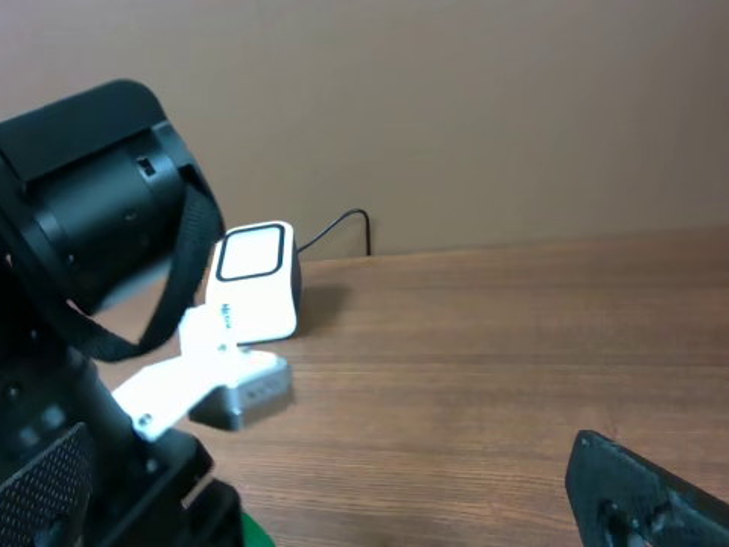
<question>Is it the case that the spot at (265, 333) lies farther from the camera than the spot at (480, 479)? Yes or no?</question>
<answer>Yes</answer>
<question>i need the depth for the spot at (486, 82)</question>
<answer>About 53.2 centimeters</answer>
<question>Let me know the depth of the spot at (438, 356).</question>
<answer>About 43.3 centimeters</answer>
